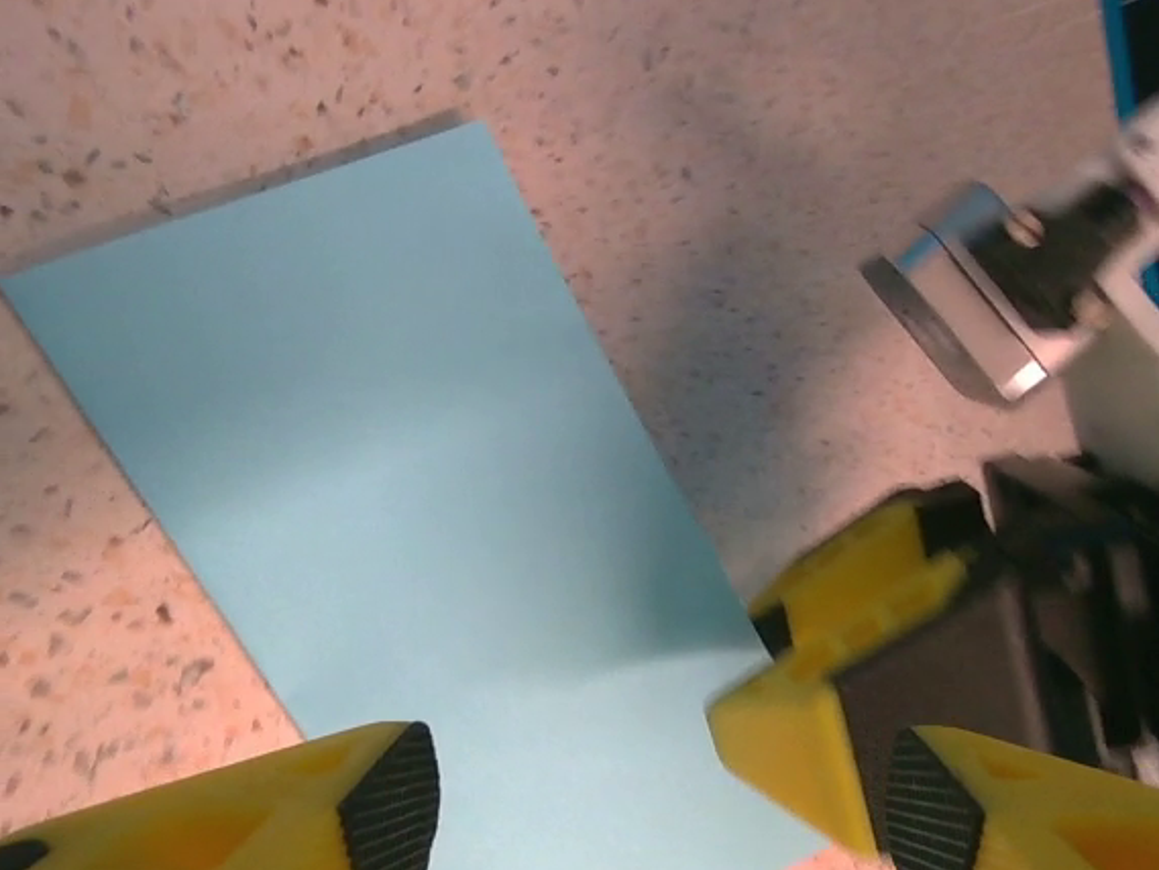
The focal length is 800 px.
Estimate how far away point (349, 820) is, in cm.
7.1
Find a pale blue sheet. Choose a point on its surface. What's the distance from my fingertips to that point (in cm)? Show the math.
Where the fingertips would meet: at (660, 765), depth ≈ 9.3 cm
Pale blue sheet: at (345, 373), depth ≈ 16.2 cm
Forward = object depth - fingertip depth = 16.2 - 9.3 = 6.9 cm
Right of the fingertips ≈ -6.4 cm
Down from the fingertips ≈ -5.5 cm
Straight-line distance = √(forward² + right² + down²) = √(6.9² + (-6.4)² + (-5.5)²) = 10.9 cm
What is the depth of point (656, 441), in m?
0.220
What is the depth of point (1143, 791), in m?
0.072
